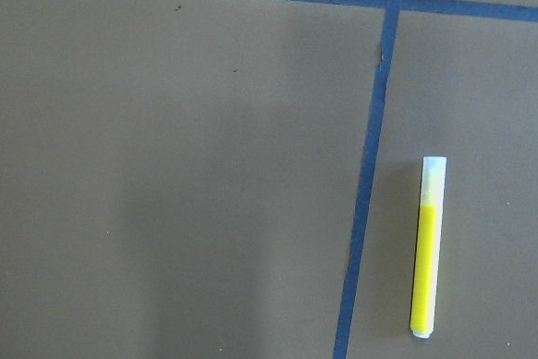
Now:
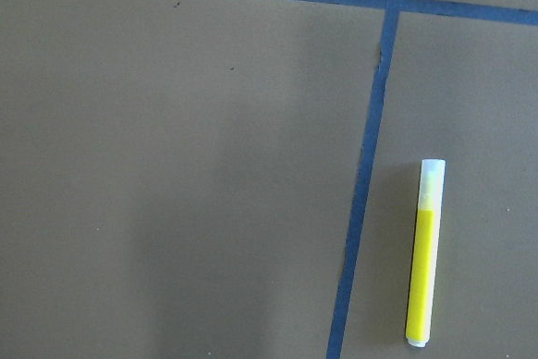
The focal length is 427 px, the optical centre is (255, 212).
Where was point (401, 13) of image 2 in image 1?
[401, 12]
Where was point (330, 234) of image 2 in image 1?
[335, 231]
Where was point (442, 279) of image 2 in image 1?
[444, 272]
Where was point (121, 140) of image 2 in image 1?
[127, 144]
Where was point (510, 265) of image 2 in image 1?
[510, 257]
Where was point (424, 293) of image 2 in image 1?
[428, 287]
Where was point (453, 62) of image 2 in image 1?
[452, 59]
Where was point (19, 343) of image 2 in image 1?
[35, 345]
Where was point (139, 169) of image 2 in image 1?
[145, 172]
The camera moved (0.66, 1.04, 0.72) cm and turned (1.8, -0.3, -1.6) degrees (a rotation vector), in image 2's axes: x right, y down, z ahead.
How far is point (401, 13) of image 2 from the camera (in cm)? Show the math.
Same point in image 1: (401, 12)
Lens distortion: small
Without the rotation = (401, 12) rotated by (-1.8, 0.3, 1.6) degrees = (407, 32)
Disparity in y = 32 - 13 = 19 px
Pixels from centre = 32 - 212 = -180 px
Depth = (focal length * move down - pixels from centre * move ahead) / disparity = (427 * 1.04 - (-180) * 0.72) / 19 = (444.08 - (-129.6)) / 19 = 573.68 / 19 = 30.2 cm
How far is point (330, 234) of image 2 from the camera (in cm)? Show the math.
Same point in image 1: (335, 231)
Lens distortion: small
Without the rotation = (335, 231) rotated by (-1.8, 0.3, 1.6) degrees = (337, 247)
Disparity in y = 247 - 234 = 13 px
Pixels from centre = 247 - 212 = 35 px
Depth = (focal length * move down - pixels from centre * move ahead) / disparity = (427 * 1.04 - 35 * 0.72) / 13 = (444.08 - 25.2) / 13 = 418.88 / 13 = 32.2 cm
